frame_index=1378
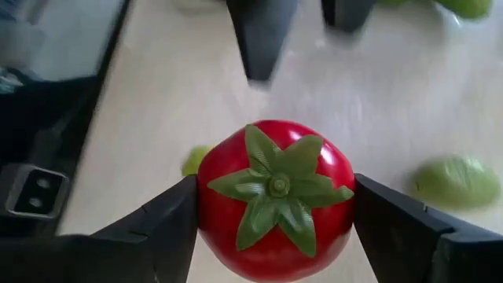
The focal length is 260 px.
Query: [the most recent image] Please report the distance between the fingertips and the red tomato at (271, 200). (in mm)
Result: 18 mm.
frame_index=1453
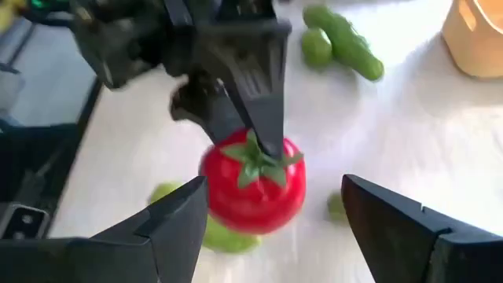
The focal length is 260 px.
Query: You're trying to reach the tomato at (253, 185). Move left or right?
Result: Left.
